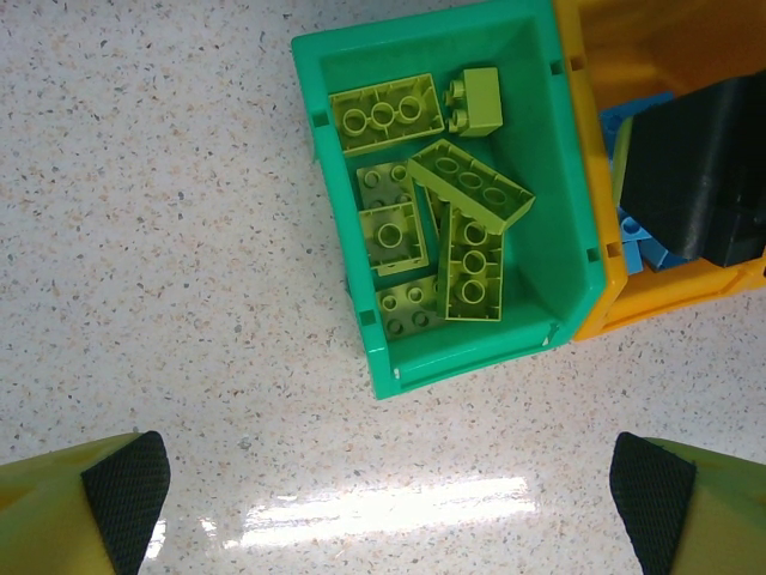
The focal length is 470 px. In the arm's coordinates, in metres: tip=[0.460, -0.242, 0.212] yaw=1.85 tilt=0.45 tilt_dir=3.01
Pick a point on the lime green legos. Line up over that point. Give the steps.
Lime green legos: pixel (473, 240)
Where the gripper would land: (331, 323)
Offset right in the image ≈ 0.077 m
Offset up in the image ≈ 0.050 m
Image right, in the arm's axes = (cos(yaw), sin(yaw)) = (cos(1.85), sin(1.85)) = (-0.276, 0.961)
Image up, in the arm's axes = (-sin(yaw), cos(yaw)) = (-0.961, -0.276)
Move = offset right × image right + offset up × image up = 0.077 × (-0.276, 0.961) + 0.050 × (-0.961, -0.276) = (-0.069, 0.060) m
Target = tip + move = (0.460, -0.242) + (-0.069, 0.060) = (0.391, -0.182) m
Distance to move = √((-0.069)² + 0.060²) = 0.091 m
Lined up to begin with (within 0.02 m)? 0.091 ≥ 0.02, so no
